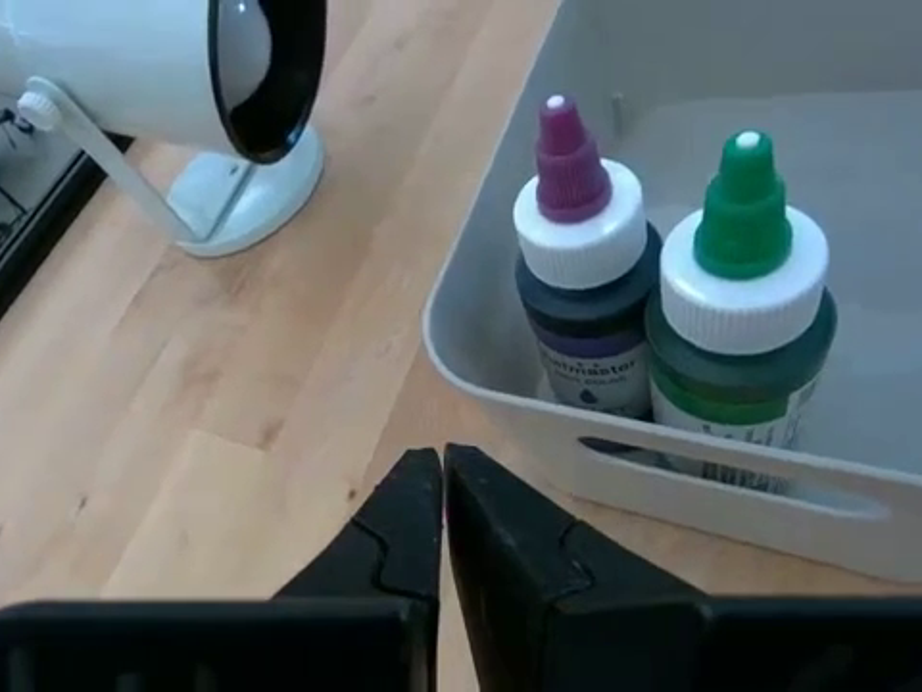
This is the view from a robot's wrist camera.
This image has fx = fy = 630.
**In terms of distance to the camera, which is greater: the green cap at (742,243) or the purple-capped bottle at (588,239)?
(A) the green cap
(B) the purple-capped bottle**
B

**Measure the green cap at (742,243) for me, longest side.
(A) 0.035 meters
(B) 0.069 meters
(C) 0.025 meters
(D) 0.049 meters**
C

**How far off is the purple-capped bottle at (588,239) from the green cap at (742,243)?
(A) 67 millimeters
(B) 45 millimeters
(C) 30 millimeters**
C

